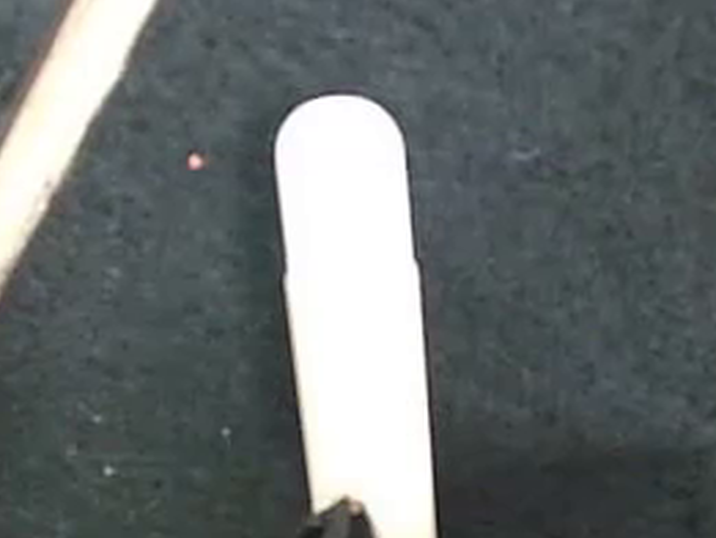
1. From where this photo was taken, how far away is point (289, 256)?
It's roughly 12.6 centimetres from the lens.
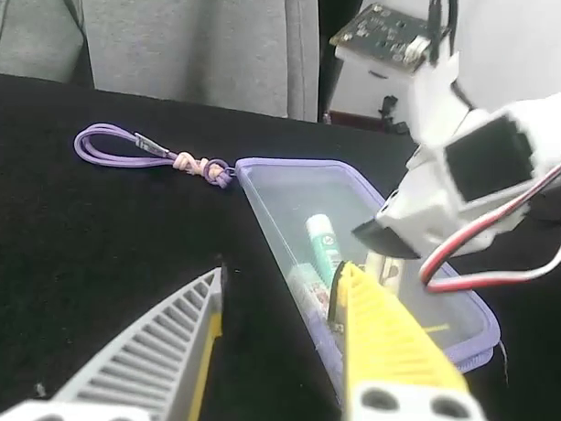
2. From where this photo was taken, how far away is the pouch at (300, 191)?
It's roughly 39.1 centimetres from the lens.
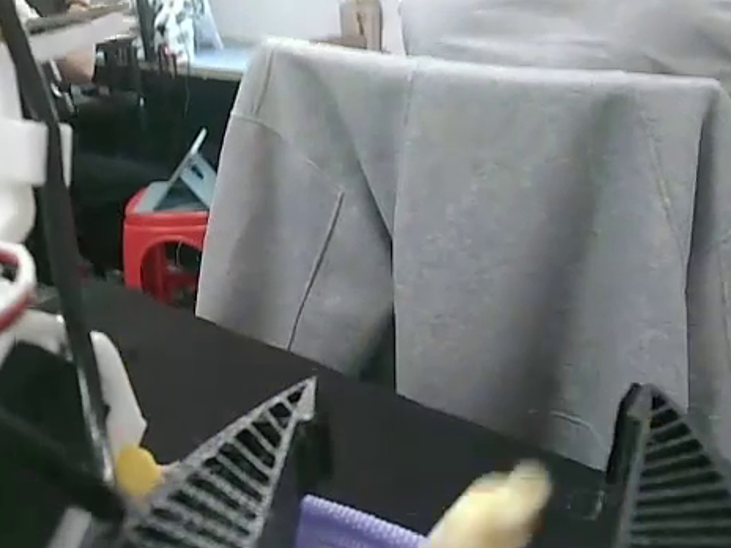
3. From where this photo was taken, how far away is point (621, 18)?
It's roughly 53.4 centimetres from the lens.
